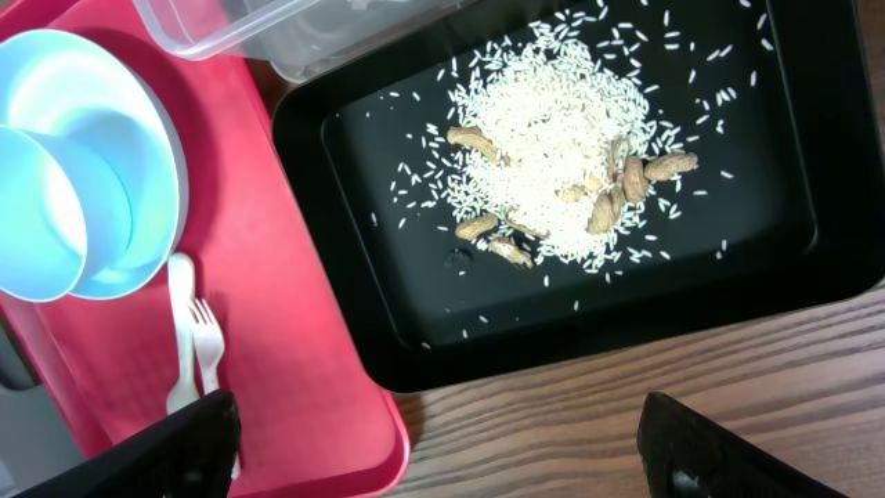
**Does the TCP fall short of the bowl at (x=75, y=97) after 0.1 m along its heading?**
Yep.

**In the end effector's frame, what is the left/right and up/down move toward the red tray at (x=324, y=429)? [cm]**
Left by 8.6 cm; down by 19.0 cm.

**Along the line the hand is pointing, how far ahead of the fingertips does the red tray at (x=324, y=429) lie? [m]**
~0.174 m.

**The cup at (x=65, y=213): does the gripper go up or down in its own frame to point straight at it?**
Down.

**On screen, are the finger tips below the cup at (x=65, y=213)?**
Yep.

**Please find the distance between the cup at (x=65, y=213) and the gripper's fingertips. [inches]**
~15.1 in.

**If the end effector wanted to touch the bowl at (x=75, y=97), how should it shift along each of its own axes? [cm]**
Left by 25.8 cm; up by 3.8 cm; forward by 25.5 cm.

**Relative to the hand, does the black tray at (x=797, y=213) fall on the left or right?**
Right.

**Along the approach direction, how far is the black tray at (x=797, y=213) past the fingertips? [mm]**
~148 mm.

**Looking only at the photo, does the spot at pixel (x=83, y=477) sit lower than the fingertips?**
Yep.

